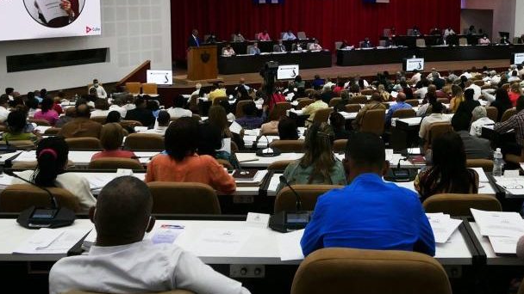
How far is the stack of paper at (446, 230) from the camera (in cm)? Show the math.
Edges: (428, 221), (462, 221)
Real span across the view ≈ 14.1 cm
Span in pixels = 462 − 428 = 34 px
Focal length ≈ 730 px
Depth = focal length × real span / span in pixels = 730 × 14.1 / 34 = 302.7 cm
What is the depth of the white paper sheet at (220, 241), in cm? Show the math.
Edges: (193, 241), (248, 240)
Real span across the view ≈ 22.3 cm
Span in pixels = √((248 − 193)² + (241 − 240)²) = 55 px
Depth = focal length × real span / span in pixels = 730 × 22.3 / 55 = 296.0 cm
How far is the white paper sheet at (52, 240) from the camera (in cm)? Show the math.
Edges: (13, 253), (91, 229)
Real span across the view ≈ 33.0 cm
Span in pixels = √((91 − 13)² + (253 − 229)²) = 82 px
Depth = focal length × real span / span in pixels = 730 × 33.0 / 82 = 293.8 cm
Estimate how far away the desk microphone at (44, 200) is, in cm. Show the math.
Edges: (0, 193), (75, 218)
Real span across the view ≈ 34.8 cm
Span in pixels = √((75 − 0)² + (218 − 193)²) = 79 px
Depth = focal length × real span / span in pixels = 730 × 34.8 / 79 = 321.6 cm
